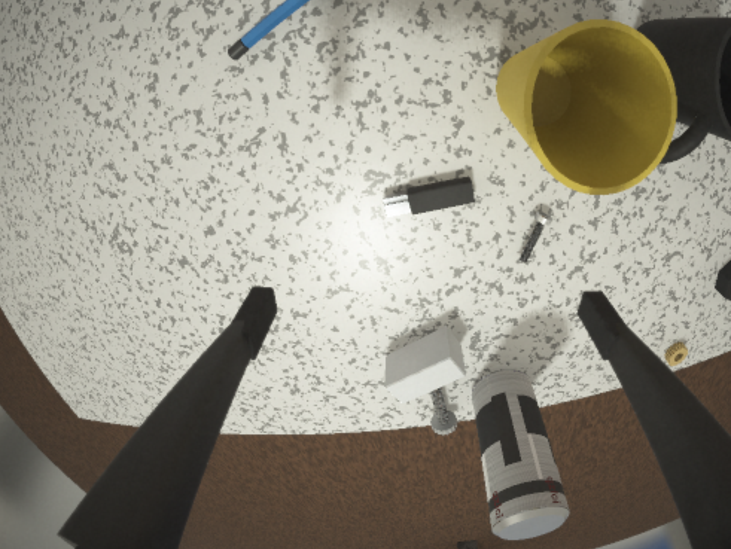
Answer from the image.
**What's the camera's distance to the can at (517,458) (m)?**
0.219

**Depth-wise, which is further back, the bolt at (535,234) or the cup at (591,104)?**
bolt

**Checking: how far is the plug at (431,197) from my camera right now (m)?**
0.214

